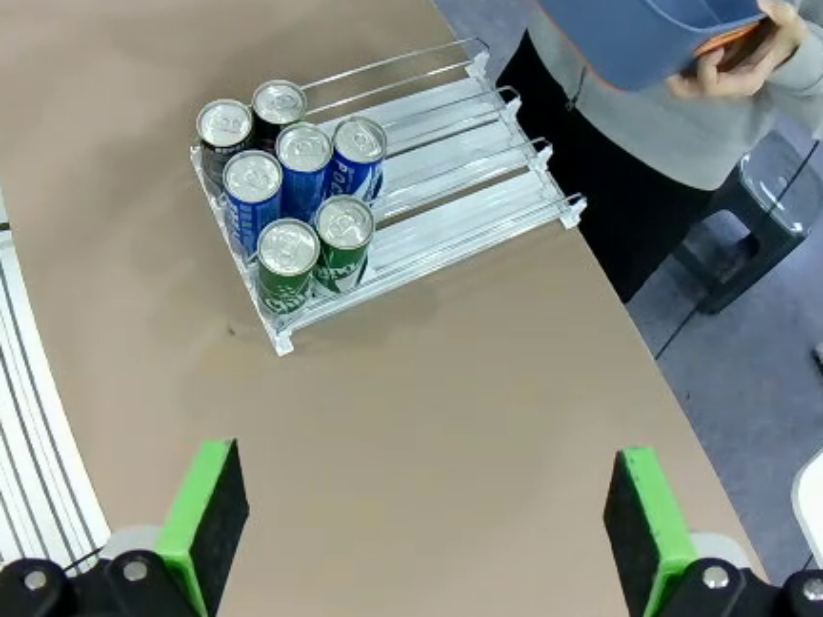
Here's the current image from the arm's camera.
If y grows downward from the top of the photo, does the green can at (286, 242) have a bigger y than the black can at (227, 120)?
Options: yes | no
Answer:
yes
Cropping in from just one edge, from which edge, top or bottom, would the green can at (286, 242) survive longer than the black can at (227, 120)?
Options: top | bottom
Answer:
top
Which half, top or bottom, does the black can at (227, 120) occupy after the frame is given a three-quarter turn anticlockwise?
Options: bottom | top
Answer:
top
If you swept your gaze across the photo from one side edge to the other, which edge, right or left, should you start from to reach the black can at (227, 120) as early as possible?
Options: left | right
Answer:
left
